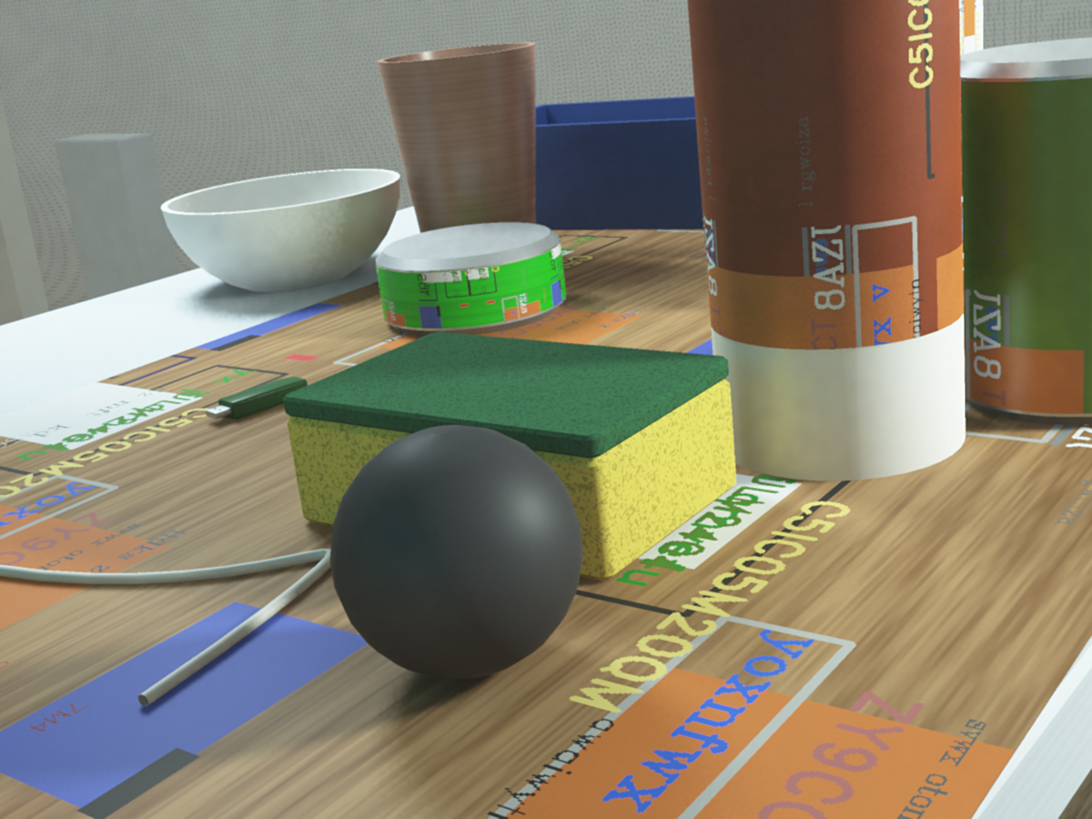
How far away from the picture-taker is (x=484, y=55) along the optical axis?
26.54 inches

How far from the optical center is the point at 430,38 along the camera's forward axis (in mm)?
3377

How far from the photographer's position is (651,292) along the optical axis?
647mm

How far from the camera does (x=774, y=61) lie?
0.37 m

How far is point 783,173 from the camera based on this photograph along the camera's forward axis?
379mm

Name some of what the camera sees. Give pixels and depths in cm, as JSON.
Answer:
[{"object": "bowl", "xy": [286, 233], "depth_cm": 69.6}, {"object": "can", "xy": [471, 278], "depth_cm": 59.5}]

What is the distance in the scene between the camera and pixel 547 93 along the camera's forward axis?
10.897ft

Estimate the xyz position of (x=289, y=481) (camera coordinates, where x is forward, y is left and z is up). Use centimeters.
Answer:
(45.2, 8.4, -2.4)

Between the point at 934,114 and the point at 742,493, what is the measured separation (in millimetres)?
118

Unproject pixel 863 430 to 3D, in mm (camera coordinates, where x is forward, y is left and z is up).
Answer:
(397, -91, -6)

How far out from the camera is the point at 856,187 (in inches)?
14.78

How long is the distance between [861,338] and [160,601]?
0.21 metres

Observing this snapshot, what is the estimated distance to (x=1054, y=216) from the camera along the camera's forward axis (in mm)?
404

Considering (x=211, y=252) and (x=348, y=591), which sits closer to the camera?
(x=348, y=591)

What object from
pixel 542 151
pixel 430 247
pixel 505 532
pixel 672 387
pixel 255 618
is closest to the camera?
pixel 505 532

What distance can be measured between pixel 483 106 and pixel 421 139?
0.04m

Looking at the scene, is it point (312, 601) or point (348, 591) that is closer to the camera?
point (348, 591)

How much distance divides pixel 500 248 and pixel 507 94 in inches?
4.72
